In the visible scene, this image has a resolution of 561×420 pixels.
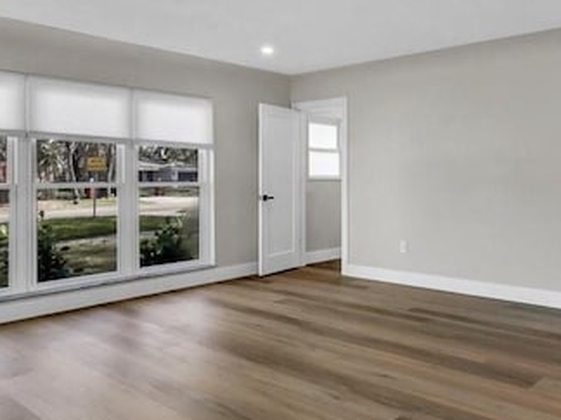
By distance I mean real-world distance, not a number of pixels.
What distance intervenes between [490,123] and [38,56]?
4264mm

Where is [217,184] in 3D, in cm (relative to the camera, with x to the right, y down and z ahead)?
(-70, -32, 625)

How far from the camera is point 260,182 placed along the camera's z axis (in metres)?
6.35

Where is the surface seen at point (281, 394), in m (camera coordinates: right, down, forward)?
(0.03, 1.03, 3.06)

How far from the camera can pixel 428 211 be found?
5481mm

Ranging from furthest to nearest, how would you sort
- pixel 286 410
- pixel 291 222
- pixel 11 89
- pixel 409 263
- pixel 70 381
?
pixel 291 222, pixel 409 263, pixel 11 89, pixel 70 381, pixel 286 410

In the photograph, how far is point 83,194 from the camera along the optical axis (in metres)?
5.41

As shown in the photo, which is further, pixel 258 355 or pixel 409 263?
pixel 409 263

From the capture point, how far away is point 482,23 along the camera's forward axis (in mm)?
4284

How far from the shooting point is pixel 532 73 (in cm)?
458

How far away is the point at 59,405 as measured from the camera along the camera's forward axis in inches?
123

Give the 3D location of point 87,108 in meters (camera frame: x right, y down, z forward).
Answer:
(-1.82, -1.01, 5.30)

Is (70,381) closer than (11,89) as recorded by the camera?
Yes

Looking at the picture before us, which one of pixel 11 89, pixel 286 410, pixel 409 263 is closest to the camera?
pixel 286 410

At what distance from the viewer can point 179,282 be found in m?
6.00

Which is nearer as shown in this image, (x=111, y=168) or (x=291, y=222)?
(x=111, y=168)

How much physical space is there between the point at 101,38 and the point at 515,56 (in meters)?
3.99

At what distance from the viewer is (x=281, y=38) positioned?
4.99m

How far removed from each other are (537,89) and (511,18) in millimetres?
810

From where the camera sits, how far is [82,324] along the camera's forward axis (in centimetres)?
477

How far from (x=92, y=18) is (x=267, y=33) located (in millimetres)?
1469

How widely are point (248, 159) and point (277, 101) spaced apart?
36.6 inches

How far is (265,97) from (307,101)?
535mm
